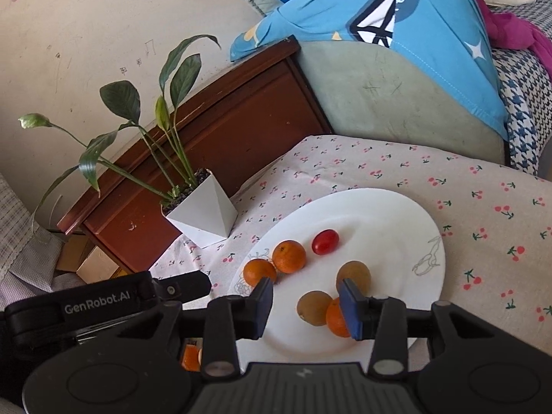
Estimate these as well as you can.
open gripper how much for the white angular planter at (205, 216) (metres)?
0.08

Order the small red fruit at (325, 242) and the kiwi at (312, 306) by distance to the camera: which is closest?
kiwi

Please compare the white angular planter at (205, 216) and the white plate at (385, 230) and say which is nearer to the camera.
white plate

